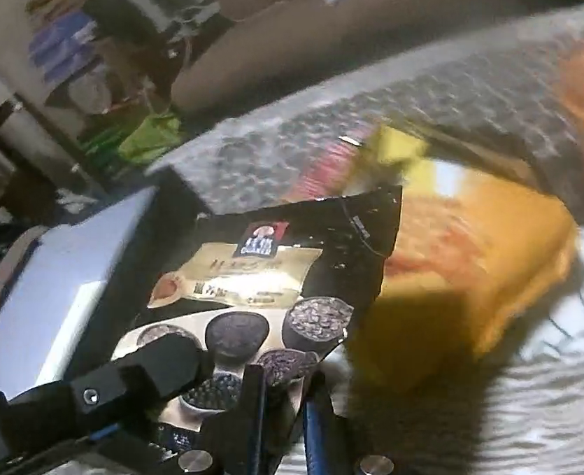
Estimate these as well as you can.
Question: Depth comparison between point (212, 13) and point (279, 113): which is farther?
Answer: From the camera's viewpoint, the farther of point (212, 13) and point (279, 113) is point (212, 13).

Question: Need to know if point (150, 369) is further from the camera than point (347, 376).
Answer: Nope.

Question: What's the camera depth reading for point (483, 224) (mm)?
Answer: In this image, the depth of point (483, 224) is roughly 233 millimeters.

Question: Give me the depth of point (555, 441). Answer in mm.
Answer: Point (555, 441) lies at roughly 185 millimeters from the camera.

Question: Estimate how far from the lens point (309, 111) is. Answer in mm.
Answer: Seen from the camera, point (309, 111) lies at a depth of 622 millimeters.

Question: Not the pixel distance, the real one: how far is point (212, 13) from point (555, 441) (mm)?
Answer: A string stretched from point (212, 13) to point (555, 441) would measure 1833 millimeters.

Question: Measure the straight-line distance from point (483, 224) to point (150, 369). Answer in mm.
Answer: Taking depth into account, point (483, 224) and point (150, 369) are 194 millimeters apart.

